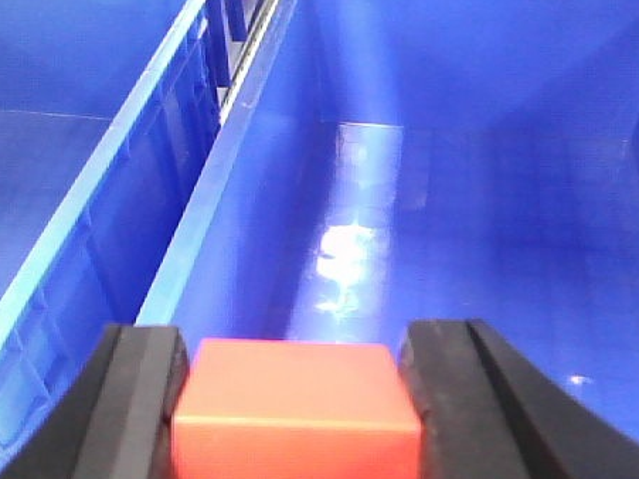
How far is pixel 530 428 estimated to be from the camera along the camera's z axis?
8.3 centimetres

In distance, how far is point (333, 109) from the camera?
717 mm

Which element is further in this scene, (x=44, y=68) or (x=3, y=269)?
(x=44, y=68)

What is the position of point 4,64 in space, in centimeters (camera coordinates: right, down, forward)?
(-32.1, -17.9, 69.7)

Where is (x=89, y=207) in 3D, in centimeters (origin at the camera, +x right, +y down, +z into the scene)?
(-14.1, -2.0, 42.6)

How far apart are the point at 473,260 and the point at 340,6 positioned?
0.26 m

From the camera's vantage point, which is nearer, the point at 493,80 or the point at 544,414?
the point at 544,414

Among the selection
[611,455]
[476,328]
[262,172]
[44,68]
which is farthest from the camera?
[44,68]

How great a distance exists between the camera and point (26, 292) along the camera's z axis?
0.36 m

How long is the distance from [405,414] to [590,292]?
0.51 meters

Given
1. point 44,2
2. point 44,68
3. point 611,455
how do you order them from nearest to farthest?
point 611,455 → point 44,2 → point 44,68

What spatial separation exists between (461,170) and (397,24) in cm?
15.0

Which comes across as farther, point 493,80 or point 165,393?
point 493,80

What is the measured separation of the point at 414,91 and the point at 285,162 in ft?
0.59

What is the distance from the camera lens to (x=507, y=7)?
2.024 ft

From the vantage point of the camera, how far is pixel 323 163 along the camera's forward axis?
68.0 cm

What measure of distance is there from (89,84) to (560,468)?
69.8cm

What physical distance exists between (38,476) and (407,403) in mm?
48

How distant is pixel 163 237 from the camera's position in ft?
1.87

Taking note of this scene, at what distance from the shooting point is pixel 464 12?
0.62 metres

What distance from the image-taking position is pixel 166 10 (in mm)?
620

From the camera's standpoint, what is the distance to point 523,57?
647mm

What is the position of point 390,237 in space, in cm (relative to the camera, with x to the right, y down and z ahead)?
(6.1, -0.2, 61.0)
